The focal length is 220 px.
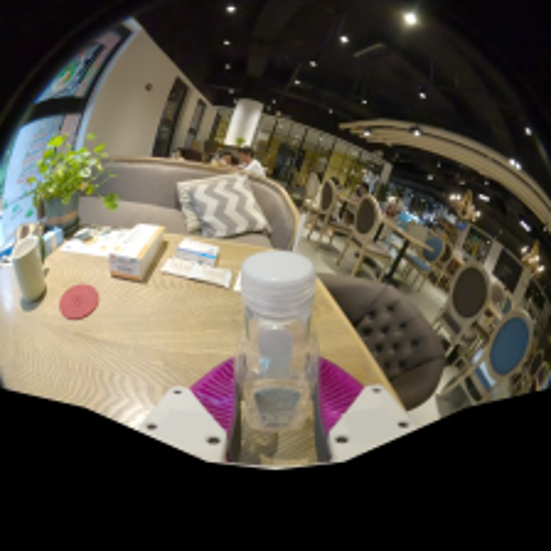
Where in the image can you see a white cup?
[28,271]

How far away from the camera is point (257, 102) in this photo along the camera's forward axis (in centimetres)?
378.2

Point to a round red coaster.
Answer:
(79,303)

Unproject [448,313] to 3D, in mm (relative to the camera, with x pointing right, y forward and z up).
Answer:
(1453, 1335, -326)

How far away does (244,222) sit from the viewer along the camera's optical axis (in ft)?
3.903

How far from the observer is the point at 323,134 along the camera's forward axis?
516.4 centimetres

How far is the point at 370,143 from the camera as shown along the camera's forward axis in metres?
5.089

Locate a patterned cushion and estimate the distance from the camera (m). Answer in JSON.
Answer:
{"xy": [222, 202], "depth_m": 1.141}

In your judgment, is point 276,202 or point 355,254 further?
point 355,254

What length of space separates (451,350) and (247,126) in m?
5.476

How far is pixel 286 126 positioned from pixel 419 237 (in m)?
4.553

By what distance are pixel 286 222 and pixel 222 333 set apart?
94.4 cm

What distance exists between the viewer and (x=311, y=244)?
312.5 cm

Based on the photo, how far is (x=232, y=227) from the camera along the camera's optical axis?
115.4 cm

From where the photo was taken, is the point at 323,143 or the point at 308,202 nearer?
the point at 308,202

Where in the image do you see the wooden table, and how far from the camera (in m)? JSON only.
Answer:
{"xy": [124, 345], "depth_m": 0.228}

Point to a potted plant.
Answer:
(60, 173)

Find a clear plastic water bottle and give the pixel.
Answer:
[276,345]

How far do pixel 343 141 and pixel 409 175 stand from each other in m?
2.381

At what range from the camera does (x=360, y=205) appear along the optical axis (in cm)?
227.0

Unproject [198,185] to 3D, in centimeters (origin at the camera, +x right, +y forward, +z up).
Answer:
(-46.9, 115.9, 53.7)

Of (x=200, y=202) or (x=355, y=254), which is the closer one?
(x=200, y=202)

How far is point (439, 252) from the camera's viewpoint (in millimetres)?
2628
